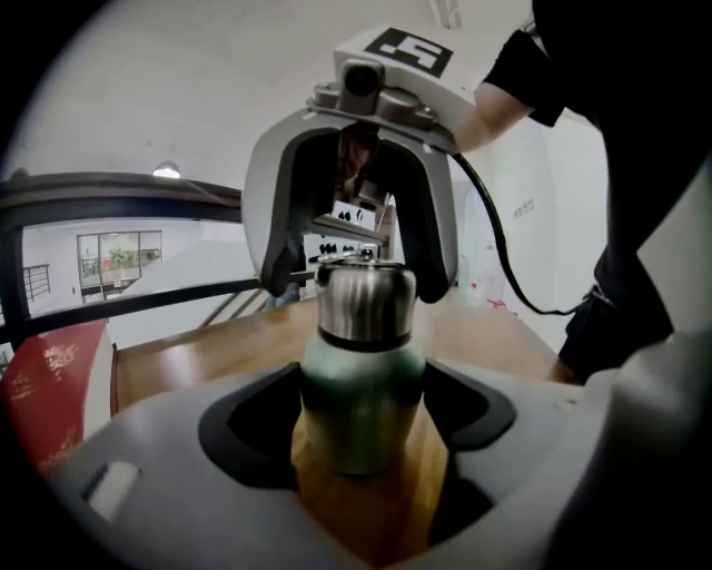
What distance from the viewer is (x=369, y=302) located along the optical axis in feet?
0.252

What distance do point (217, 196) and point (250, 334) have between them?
0.959ft

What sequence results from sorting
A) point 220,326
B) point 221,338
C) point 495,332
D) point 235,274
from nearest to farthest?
point 221,338 → point 220,326 → point 495,332 → point 235,274

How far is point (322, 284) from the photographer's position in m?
0.085

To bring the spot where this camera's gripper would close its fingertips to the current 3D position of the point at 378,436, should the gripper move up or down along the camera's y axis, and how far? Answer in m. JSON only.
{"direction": "down", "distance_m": 0.043}

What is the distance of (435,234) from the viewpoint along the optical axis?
71mm

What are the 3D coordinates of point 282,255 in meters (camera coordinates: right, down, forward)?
(-0.030, -0.011, 0.061)

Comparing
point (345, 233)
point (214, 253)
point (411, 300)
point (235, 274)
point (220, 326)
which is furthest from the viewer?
point (235, 274)

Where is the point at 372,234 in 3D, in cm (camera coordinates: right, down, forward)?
(8.3, -30.1, 97.4)

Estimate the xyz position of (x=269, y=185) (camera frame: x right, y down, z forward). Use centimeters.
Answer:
(-3.8, -4.2, 6.0)

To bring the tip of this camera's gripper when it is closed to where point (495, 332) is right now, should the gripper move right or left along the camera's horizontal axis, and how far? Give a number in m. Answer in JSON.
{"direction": "right", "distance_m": 0.285}

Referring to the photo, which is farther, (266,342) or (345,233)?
(345,233)

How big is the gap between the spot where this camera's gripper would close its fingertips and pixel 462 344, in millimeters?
223

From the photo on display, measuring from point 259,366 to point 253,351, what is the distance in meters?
0.041

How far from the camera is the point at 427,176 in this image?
0.247ft

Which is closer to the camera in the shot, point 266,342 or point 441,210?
point 441,210

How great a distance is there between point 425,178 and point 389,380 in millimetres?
108

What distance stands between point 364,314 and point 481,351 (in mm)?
260

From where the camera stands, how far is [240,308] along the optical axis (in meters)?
1.613

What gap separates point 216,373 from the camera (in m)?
0.143

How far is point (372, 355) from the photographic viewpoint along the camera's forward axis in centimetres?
8.1

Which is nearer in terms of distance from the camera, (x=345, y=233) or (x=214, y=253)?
(x=345, y=233)

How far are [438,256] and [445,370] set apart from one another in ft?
0.223

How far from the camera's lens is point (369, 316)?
7.8 centimetres

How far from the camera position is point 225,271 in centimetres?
150.8

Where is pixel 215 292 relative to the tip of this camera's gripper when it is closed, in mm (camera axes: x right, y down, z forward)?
(-338, -35, 206)

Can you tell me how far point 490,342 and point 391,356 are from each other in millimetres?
286
